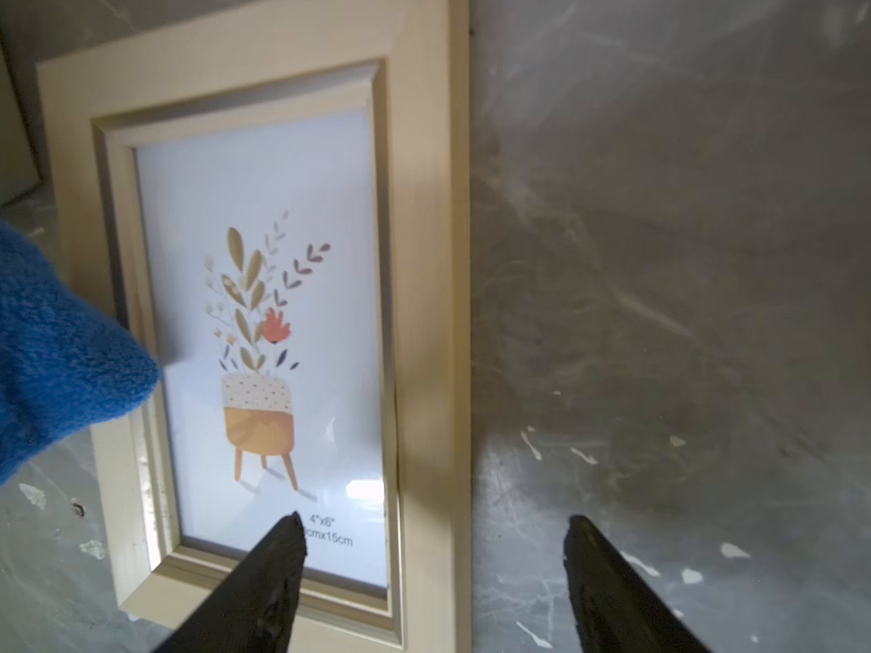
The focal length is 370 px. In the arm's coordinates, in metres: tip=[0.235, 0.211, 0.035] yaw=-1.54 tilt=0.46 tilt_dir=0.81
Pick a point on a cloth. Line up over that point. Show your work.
Cloth: at (1, 347)
Spot straight below the gripper: (441, 491)
Gap right in the image ≈ -0.109 m
Gap up in the image ≈ 0.043 m
Image right, in the arm's axes = (cos(yaw), sin(yaw)) = (cos(-1.54), sin(-1.54)) = (0.031, -1.000)
Image up, in the arm's axes = (-sin(yaw), cos(yaw)) = (1.000, 0.031)
Move = gap right × image right + gap up × image up = -0.109 × (0.031, -1.000) + 0.043 × (1.000, 0.031) = (0.040, 0.110) m
New position = tip + move = (0.235, 0.211) + (0.040, 0.110) = (0.275, 0.321) m
Length of the move = √(0.040² + 0.110²) = 0.117 m
Lined up already (within 0.02 m)? 0.117 ≥ 0.02, so no
